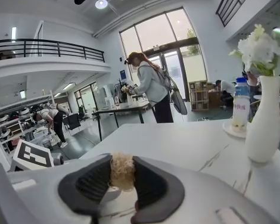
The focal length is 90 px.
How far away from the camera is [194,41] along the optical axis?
10.279 ft

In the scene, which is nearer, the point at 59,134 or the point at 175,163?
the point at 175,163

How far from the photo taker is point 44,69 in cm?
165.3

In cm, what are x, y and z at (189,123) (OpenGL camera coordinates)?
(25.9, -5.6, -45.0)

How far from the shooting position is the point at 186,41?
3.24 meters

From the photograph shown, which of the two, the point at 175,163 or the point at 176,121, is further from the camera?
the point at 176,121

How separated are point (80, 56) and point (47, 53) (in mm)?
1462

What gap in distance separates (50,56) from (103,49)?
3260mm

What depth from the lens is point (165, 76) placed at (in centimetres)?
118.8

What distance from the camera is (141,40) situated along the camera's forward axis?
151.71 inches

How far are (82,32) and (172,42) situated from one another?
4495 mm

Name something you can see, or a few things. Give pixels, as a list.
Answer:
- fluffy brush [123, 172]

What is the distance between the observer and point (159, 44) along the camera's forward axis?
12.131 feet

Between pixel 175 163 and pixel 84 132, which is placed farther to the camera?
pixel 84 132

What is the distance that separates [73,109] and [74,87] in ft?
5.61

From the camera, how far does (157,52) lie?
150.02 inches

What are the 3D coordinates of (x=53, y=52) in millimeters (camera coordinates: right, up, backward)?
(-3072, 2252, -2001)

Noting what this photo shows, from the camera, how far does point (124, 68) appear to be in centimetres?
429.1
